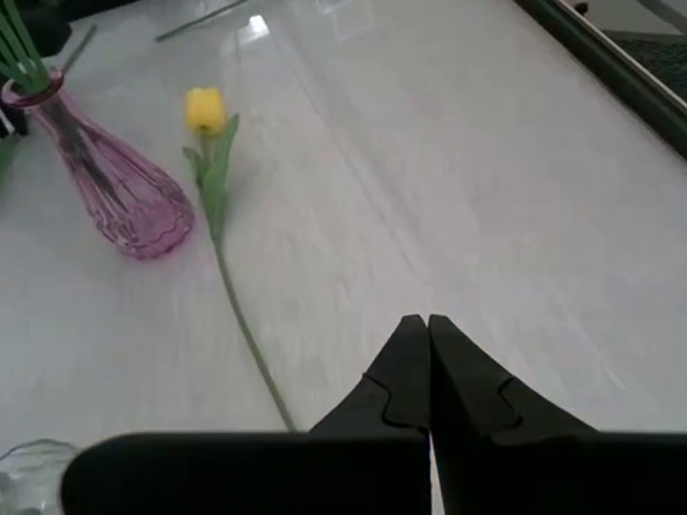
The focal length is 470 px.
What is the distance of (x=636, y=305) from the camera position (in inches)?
12.02

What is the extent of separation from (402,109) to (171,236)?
24.1cm

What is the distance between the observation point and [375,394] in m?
0.07

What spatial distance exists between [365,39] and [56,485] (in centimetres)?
48.2

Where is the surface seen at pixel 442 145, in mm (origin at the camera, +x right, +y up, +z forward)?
(90, 101, 413)

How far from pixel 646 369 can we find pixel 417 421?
0.29 meters

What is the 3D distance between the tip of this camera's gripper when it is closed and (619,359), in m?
0.25

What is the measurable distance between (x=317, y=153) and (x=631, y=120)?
0.939 feet

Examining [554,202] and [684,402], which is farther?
[554,202]

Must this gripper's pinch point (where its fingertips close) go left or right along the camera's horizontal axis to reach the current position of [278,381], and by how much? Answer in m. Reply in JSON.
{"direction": "left", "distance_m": 0.063}

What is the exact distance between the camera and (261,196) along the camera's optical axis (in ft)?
1.35

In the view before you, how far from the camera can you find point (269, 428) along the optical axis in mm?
303

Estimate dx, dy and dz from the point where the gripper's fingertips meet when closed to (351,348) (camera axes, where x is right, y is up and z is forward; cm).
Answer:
(-1.4, -4.4, 21.6)

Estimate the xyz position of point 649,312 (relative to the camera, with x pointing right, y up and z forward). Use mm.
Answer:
(210, -38, 301)

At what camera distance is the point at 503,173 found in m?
0.39

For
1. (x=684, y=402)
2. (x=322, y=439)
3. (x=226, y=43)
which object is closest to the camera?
(x=322, y=439)

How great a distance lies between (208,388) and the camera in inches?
12.79

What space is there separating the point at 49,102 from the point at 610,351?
38.3 cm

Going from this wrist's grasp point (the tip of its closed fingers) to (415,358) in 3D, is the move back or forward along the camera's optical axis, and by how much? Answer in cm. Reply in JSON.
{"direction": "back", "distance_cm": 2.8}

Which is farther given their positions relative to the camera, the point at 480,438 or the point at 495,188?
the point at 495,188

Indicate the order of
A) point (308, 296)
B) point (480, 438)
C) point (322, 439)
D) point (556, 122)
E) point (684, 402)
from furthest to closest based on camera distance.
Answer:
1. point (556, 122)
2. point (308, 296)
3. point (684, 402)
4. point (480, 438)
5. point (322, 439)

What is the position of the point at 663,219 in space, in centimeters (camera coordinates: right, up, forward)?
(24.7, 2.9, 33.7)

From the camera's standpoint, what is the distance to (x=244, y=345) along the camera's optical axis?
13.30 inches

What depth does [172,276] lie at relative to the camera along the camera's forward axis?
0.38 m

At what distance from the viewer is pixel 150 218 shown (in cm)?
36.9

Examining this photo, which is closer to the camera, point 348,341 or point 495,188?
point 348,341

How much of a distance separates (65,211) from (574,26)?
528 millimetres
